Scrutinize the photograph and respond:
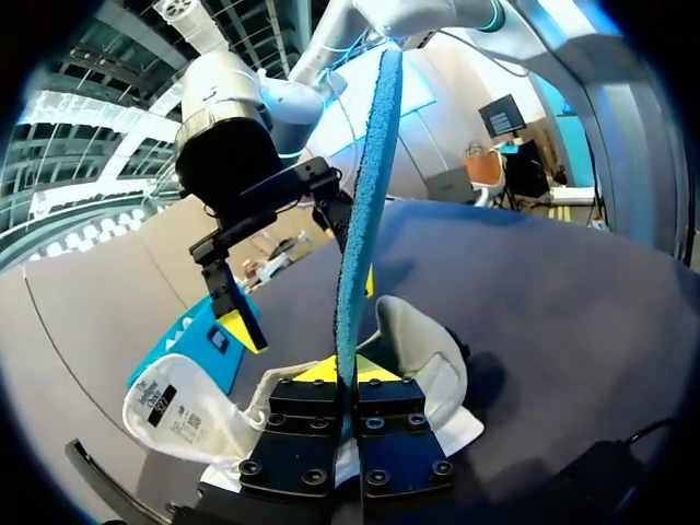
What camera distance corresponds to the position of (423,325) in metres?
0.12

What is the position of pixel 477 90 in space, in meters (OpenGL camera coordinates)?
(1.423, 1.959, -1.676)

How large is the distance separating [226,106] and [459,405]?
0.795 feet

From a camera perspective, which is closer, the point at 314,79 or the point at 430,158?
the point at 314,79

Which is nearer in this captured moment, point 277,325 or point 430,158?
point 277,325

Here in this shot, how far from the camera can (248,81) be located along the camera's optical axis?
0.17m

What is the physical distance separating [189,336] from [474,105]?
110.60 inches

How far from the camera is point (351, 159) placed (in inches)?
75.10

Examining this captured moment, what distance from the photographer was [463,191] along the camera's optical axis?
1.27m

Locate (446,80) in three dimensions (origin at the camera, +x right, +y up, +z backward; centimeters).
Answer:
(99.7, 189.8, -160.0)

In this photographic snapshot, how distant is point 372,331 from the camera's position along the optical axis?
0.31m

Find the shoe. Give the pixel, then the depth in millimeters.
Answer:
[421,340], 118 millimeters

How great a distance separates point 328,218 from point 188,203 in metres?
2.81

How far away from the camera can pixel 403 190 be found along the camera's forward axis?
6.685 feet

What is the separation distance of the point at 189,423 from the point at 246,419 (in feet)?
0.15

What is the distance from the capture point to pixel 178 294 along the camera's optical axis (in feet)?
6.20

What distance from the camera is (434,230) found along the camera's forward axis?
0.48 metres

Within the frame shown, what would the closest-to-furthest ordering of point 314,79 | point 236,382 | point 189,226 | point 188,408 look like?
point 188,408
point 236,382
point 314,79
point 189,226
